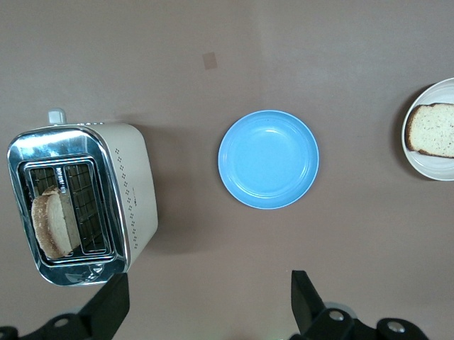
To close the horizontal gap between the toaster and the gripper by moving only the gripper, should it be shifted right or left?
Left.
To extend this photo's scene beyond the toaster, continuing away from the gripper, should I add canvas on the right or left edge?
Left.
